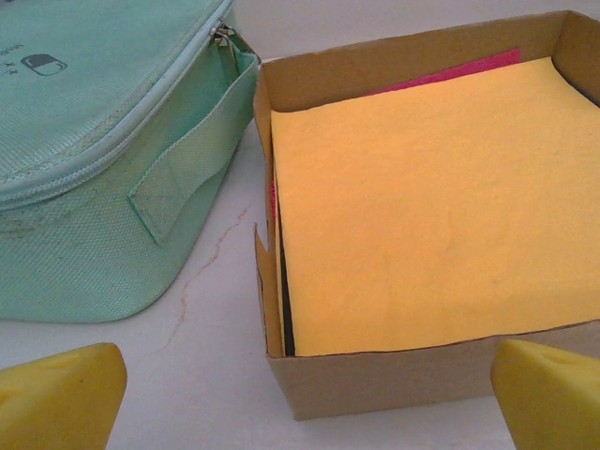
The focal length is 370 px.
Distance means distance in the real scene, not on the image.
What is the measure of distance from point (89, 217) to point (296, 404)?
0.11m

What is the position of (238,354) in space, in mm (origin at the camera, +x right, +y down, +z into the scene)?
(-29, 60, 170)

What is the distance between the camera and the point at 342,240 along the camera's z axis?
18.4 centimetres

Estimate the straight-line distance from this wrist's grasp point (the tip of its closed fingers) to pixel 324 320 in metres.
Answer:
0.06

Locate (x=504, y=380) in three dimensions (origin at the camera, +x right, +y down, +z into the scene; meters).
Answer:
(0.050, 0.038, 0.088)

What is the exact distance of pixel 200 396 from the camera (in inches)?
6.28

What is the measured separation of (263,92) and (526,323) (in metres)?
0.20

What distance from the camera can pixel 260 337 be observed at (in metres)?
0.17

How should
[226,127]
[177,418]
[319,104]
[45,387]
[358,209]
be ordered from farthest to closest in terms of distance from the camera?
[319,104]
[226,127]
[358,209]
[177,418]
[45,387]

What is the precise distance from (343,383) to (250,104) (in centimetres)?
19.1

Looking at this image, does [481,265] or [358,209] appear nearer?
[481,265]

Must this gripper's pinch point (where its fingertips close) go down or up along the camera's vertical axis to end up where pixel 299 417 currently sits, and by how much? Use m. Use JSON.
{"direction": "down", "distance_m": 0.041}

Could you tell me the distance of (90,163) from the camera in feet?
0.46

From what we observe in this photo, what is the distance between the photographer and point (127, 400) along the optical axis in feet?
0.53

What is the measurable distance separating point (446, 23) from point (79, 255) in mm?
412

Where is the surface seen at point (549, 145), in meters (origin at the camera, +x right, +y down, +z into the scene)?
(0.141, -0.045, 0.207)

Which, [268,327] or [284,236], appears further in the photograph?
[284,236]

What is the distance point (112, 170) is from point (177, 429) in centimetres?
11.1

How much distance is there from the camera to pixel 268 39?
1.353ft

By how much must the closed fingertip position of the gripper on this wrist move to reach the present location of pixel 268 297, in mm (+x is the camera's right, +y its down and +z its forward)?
(-14, -7, 47)

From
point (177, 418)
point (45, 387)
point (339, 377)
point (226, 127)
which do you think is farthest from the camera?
point (226, 127)

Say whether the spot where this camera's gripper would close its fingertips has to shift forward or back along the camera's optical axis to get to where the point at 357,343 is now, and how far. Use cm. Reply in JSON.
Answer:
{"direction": "forward", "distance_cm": 5.3}

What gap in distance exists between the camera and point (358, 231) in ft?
0.61

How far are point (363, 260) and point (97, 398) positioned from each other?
0.12 m

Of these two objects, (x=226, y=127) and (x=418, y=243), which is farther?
(x=226, y=127)

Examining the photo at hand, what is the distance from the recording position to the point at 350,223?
0.626ft

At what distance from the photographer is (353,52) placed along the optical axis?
0.25 metres
